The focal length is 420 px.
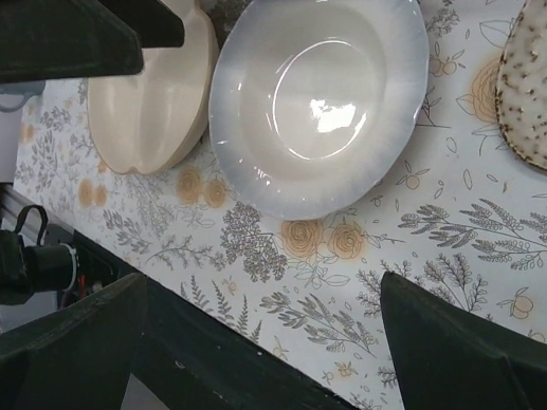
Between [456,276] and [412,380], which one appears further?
[456,276]

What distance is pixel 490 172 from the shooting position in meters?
0.25

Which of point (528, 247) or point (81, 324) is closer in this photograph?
point (81, 324)

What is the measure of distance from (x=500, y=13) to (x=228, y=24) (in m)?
0.24

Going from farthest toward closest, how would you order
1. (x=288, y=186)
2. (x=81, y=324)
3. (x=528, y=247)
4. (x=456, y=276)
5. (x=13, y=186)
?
(x=13, y=186) → (x=288, y=186) → (x=456, y=276) → (x=528, y=247) → (x=81, y=324)

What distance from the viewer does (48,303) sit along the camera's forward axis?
0.63 m

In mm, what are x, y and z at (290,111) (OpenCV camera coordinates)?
(13, -75, 338)

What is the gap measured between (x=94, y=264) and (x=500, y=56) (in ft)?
1.61

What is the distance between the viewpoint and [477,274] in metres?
0.25

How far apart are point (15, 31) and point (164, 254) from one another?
34.4 cm

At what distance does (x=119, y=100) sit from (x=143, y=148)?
9.1 cm

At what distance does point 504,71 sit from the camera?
0.790 feet

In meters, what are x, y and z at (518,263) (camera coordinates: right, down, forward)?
(0.143, 0.034, 0.240)

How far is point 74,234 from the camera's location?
580 millimetres

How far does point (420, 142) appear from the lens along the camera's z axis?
28.1 cm

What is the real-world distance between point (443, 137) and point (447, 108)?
1.9cm

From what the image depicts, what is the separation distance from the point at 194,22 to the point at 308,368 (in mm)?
311

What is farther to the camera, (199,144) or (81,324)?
(199,144)

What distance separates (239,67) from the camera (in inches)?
13.55

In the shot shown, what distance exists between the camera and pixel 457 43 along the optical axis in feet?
0.88

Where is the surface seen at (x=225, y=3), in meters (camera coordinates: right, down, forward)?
(-0.045, -0.191, 0.403)

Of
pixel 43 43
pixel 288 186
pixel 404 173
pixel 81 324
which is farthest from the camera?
pixel 288 186

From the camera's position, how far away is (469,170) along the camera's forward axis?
0.26 m
